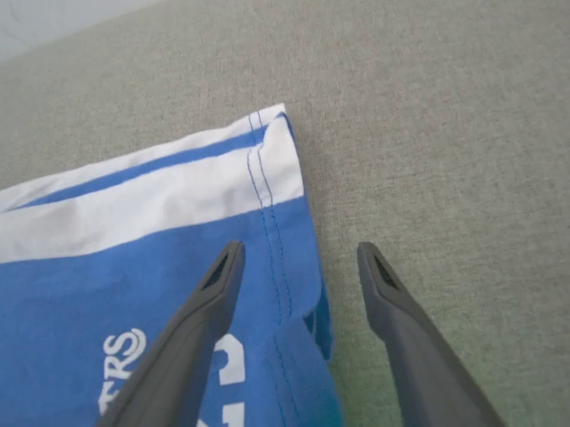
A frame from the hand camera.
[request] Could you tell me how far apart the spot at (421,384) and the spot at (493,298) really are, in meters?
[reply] 0.065 m
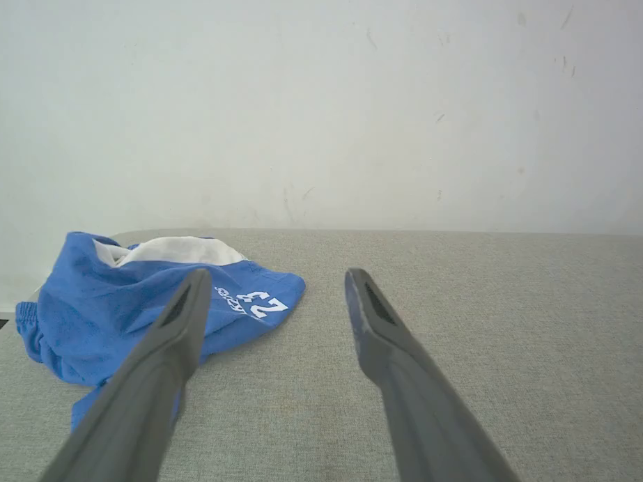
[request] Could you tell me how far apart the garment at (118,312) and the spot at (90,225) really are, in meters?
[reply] 0.526 m
